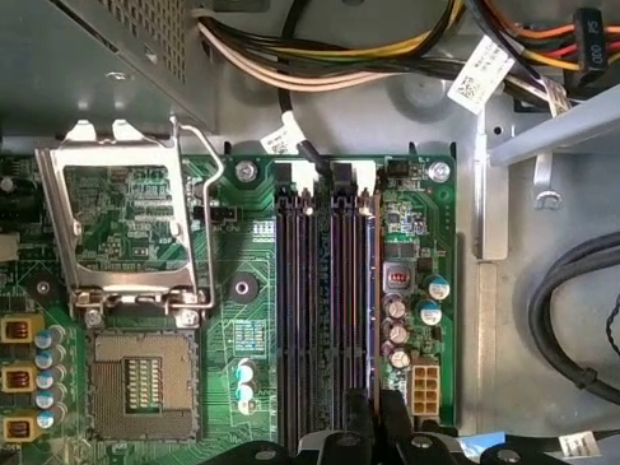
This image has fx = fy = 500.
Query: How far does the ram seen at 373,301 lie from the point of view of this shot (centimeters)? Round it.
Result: 18
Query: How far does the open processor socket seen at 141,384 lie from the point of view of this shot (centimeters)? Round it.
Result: 19
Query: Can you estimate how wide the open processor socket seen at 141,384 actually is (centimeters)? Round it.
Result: 4
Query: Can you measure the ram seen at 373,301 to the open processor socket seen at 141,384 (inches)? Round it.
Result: 4
